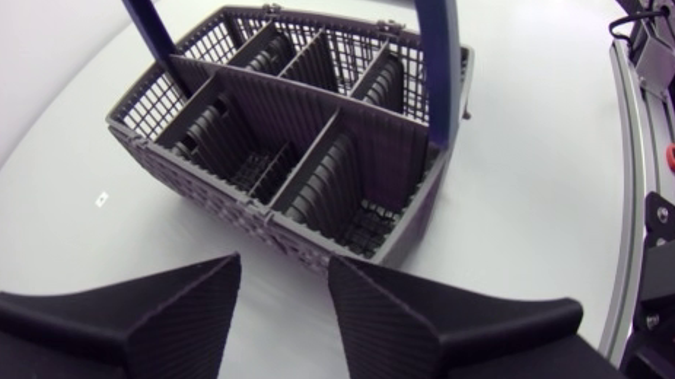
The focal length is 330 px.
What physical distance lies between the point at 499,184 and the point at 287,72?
195 mm

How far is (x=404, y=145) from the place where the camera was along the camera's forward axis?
17.9cm

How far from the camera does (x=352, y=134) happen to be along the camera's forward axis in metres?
0.192

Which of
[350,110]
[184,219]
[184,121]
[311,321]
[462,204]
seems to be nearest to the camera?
[350,110]

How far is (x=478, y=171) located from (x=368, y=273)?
0.743 feet

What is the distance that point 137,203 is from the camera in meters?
0.301

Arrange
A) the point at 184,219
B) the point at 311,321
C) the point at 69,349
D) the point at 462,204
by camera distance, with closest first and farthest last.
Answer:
the point at 69,349, the point at 311,321, the point at 462,204, the point at 184,219

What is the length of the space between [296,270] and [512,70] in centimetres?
31.6

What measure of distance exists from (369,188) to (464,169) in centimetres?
10.1

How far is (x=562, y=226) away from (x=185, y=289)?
28.4 cm

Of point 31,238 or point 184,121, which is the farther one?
point 31,238

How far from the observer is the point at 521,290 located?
217 millimetres

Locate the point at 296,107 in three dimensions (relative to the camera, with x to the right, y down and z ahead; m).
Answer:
(-0.025, -0.051, 0.199)

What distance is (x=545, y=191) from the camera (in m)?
0.252

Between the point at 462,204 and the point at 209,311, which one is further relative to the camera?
the point at 462,204

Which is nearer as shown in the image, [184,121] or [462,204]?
[184,121]

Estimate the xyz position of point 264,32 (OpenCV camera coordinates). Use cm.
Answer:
(-5.4, -12.4, 23.5)

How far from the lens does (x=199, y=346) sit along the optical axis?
67mm

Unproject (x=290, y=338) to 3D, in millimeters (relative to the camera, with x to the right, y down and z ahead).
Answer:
(-31, 109, 222)

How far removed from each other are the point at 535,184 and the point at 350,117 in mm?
189

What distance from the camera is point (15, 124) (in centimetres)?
40.7

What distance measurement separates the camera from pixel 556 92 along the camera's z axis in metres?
0.304

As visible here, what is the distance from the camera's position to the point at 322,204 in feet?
0.609
